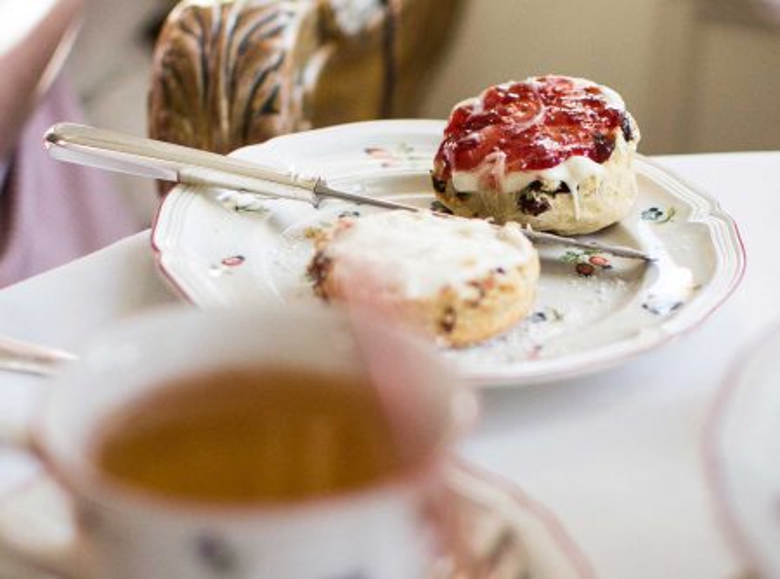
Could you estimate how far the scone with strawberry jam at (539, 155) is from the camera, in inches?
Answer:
Approximately 21.1 in.
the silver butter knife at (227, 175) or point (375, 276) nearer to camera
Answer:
Point (375, 276) is nearer the lens.
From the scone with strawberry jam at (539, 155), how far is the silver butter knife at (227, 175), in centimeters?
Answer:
Just about 10.1 cm.
